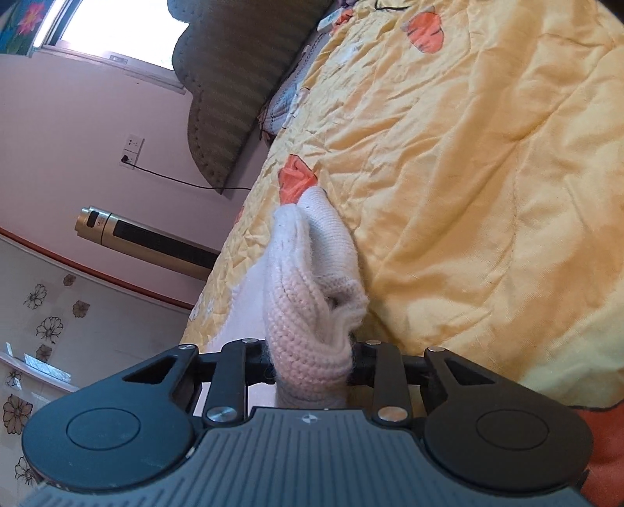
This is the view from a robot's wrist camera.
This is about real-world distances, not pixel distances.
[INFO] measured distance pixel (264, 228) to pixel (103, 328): 121.2 centimetres
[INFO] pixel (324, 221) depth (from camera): 19.2 centimetres
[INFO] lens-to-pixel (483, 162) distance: 11.7 centimetres
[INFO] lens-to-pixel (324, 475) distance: 4.1 centimetres
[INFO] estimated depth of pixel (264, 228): 42.0 centimetres
